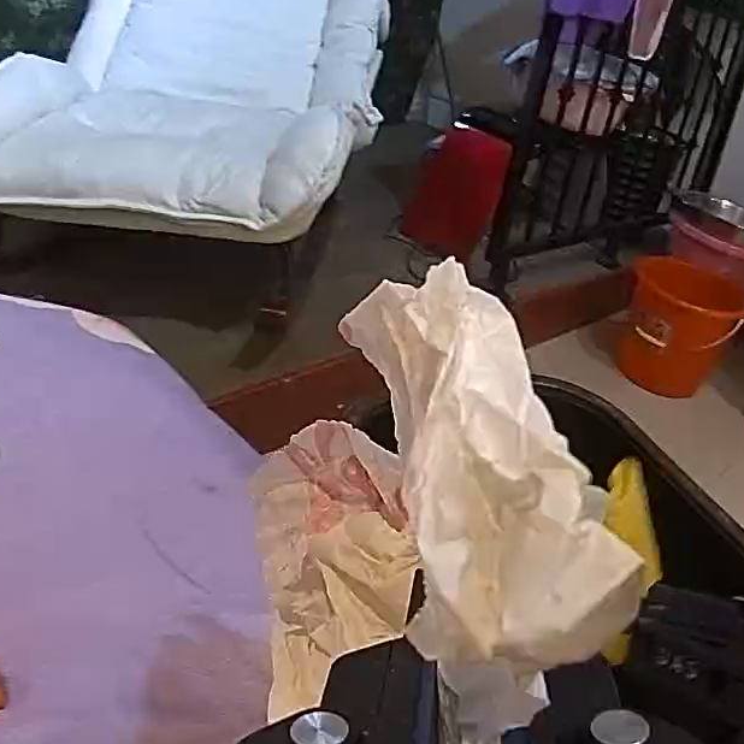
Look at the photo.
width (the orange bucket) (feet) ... 0.8
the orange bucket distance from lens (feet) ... 5.2
